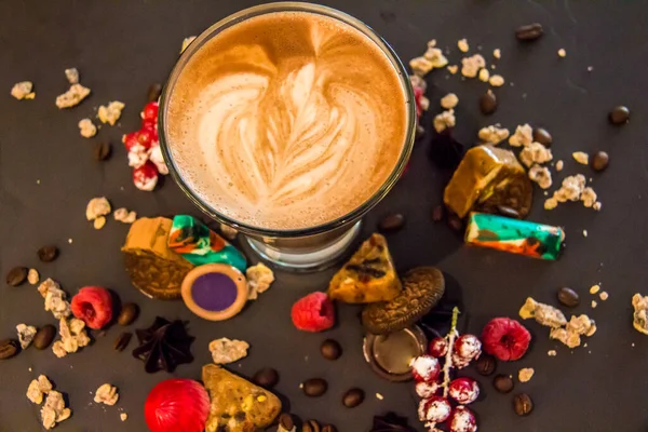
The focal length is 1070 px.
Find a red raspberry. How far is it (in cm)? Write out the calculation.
Position in the image: (505, 339)
Opposite edges: (483, 331), (528, 347)
Size in pixels = √((528 − 483)² + (347 − 331)²) = 48 px
Actual size ≈ 1.9 cm
Depth = focal length × actual size / size in pixels = 1070 × 1.9 / 48 = 42.4 cm
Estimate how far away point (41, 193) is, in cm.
45.0
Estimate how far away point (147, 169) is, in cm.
44.5
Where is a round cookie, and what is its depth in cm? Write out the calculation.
Position in the image: (406, 302)
Opposite edges: (368, 331), (442, 274)
Size in pixels = √((442 − 368)² + (331 − 274)²) = 93 px
Actual size ≈ 3.6 cm
Depth = focal length × actual size / size in pixels = 1070 × 3.6 / 93 = 41.4 cm
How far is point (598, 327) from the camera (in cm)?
43.1
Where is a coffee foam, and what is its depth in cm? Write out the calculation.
Position in the image: (287, 120)
Opposite edges: (169, 137), (404, 103)
Size in pixels = √((404 − 169)² + (137 − 103)²) = 237 px
Actual size ≈ 8.7 cm
Depth = focal length × actual size / size in pixels = 1070 × 8.7 / 237 = 39.3 cm
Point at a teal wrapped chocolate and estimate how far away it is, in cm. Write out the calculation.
Position in the image: (514, 235)
Opposite edges: (468, 227), (562, 244)
Size in pixels = √((562 − 468)² + (244 − 227)²) = 96 px
Actual size ≈ 3.8 cm
Depth = focal length × actual size / size in pixels = 1070 × 3.8 / 96 = 42.4 cm
